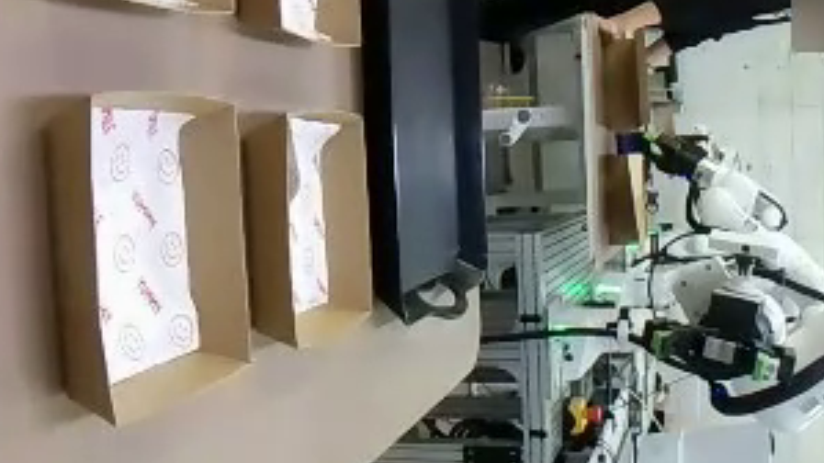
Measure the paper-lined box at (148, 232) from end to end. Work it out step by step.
Actual size: about 15.3 cm
Opposite edges: (140, 95), (159, 408)
Size in the image = sqrt((159 - 140)^2 + (408 - 95)^2) = 314 px
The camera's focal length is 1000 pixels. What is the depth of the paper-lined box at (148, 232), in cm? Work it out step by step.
Distance = focal length * actual size / size in the image = 1000 * 15.3 / 314 = 48.7 cm
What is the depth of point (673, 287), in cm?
104.1
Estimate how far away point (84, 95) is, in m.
0.440
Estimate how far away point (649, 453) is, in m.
2.845
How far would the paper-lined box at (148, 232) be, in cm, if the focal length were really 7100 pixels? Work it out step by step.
Distance = focal length * actual size / size in the image = 7100 * 15.3 / 314 = 346.0 cm
